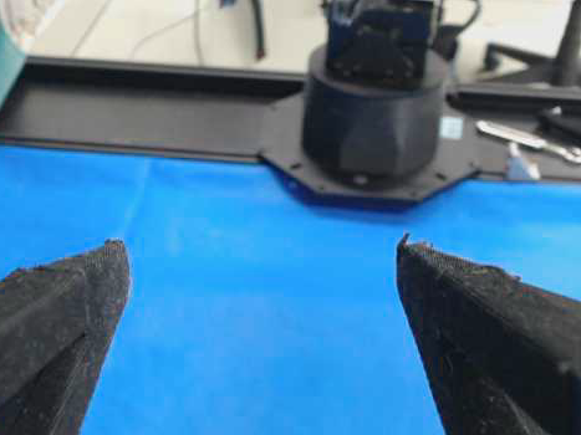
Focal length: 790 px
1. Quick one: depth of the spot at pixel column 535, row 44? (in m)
approx. 2.509 m
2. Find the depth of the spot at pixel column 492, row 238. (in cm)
approx. 66.6 cm
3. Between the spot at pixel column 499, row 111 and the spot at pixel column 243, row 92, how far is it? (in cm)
approx. 27.7 cm
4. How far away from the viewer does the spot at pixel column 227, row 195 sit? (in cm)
approx. 70.4 cm
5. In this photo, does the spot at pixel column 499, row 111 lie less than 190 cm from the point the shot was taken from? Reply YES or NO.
YES
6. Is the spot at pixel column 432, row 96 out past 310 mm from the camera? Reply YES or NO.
YES
